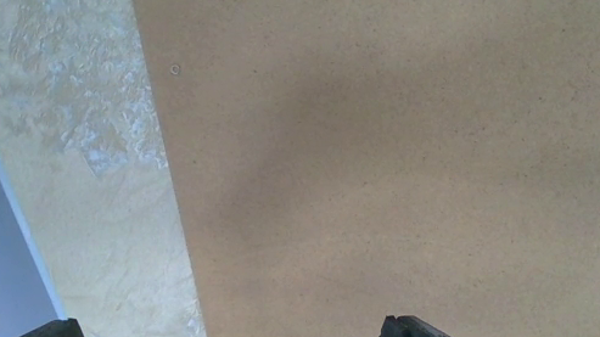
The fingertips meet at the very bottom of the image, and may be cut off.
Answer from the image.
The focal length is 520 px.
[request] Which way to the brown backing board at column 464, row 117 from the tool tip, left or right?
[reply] Right
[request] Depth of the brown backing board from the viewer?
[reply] Around 7.6 inches
